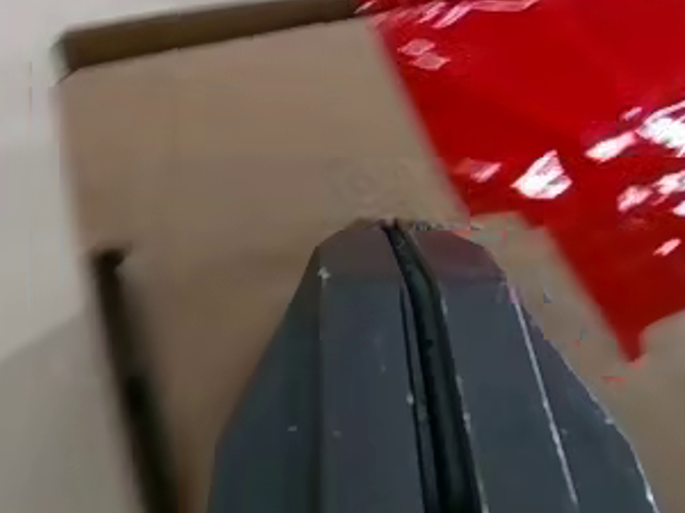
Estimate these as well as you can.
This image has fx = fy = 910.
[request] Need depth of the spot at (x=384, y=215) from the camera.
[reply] 10.9 centimetres.
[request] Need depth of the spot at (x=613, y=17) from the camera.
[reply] 12.7 centimetres.
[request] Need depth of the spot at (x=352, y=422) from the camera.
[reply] 6.4 centimetres.
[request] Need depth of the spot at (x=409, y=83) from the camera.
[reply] 11.8 centimetres.
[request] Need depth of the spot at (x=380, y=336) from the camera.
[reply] 7.0 centimetres.
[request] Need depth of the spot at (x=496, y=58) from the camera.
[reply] 12.2 centimetres.
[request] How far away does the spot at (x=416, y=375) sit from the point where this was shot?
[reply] 6.8 centimetres.
